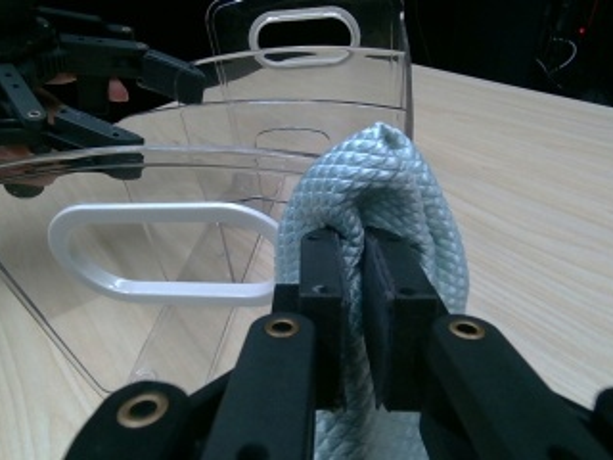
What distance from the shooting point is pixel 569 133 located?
0.389 meters

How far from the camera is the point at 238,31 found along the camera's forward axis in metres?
0.342

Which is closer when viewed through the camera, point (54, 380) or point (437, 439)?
point (437, 439)

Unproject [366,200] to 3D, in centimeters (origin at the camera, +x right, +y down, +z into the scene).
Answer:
(1.4, -0.7, 9.7)

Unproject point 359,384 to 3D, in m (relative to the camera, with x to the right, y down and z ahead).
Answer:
(0.011, 0.033, 0.090)

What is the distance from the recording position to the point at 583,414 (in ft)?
0.187

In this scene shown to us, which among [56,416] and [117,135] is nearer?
[117,135]

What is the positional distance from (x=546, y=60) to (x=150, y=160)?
1.955 metres

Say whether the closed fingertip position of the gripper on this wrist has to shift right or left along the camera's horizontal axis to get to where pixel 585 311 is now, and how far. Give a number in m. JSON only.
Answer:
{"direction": "right", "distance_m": 0.148}

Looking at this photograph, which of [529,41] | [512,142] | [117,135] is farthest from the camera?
[529,41]

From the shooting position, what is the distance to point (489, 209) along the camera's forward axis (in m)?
0.312

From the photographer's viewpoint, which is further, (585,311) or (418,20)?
(418,20)

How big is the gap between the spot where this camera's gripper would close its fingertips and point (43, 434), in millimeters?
198

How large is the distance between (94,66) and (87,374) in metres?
0.178

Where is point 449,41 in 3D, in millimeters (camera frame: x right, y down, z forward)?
(544, -719, 1577)

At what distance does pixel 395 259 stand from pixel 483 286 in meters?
0.195

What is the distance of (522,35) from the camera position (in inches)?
59.27

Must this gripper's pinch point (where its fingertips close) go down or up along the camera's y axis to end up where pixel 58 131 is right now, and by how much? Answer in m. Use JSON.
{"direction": "up", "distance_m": 0.052}

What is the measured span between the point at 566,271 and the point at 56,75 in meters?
0.330

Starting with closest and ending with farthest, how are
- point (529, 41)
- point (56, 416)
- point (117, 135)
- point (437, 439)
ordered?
point (437, 439)
point (117, 135)
point (56, 416)
point (529, 41)

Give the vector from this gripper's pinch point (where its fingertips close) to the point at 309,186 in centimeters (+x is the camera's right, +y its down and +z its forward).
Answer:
(-0.9, -1.6, -1.6)

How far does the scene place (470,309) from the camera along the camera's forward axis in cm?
24.3

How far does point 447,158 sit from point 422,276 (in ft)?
1.071

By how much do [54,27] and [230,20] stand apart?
0.142 metres

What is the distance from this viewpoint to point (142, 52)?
25.4cm

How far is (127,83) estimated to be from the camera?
0.268 meters

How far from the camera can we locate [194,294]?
0.153 meters
